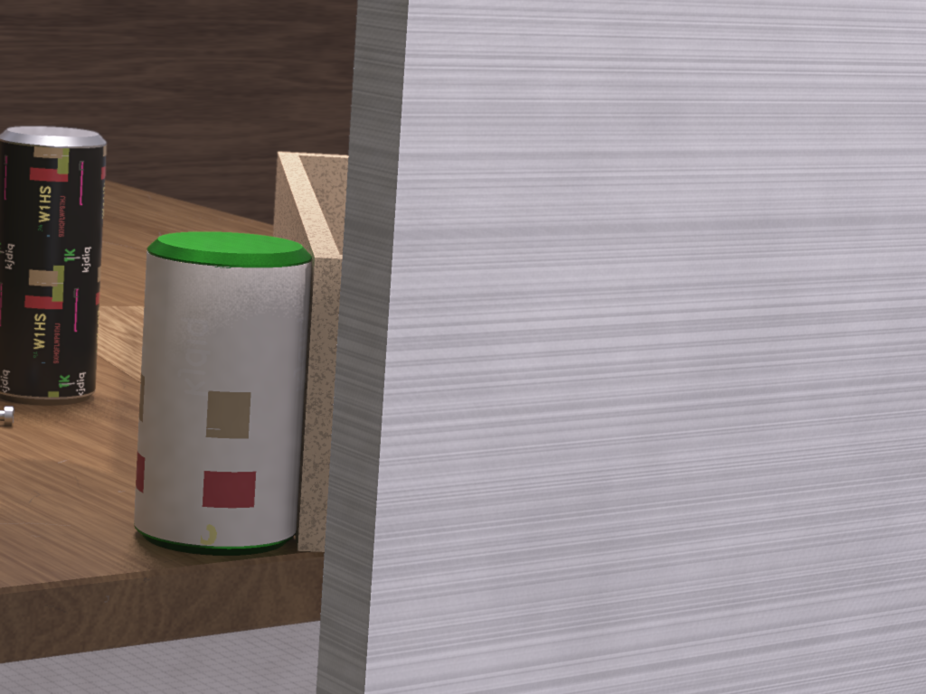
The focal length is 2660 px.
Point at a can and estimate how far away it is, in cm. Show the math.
Position in the image: (50, 263)
Edge pixels: (53, 127), (53, 405)
Size in the image = 405 - 127 = 278 px
True size: about 13.7 cm
Distance from the camera = focal length * true size / size in the image = 2660 * 13.7 / 278 = 131.1 cm
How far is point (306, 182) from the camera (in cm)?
129.4
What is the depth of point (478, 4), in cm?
60.3
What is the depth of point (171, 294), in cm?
104.2
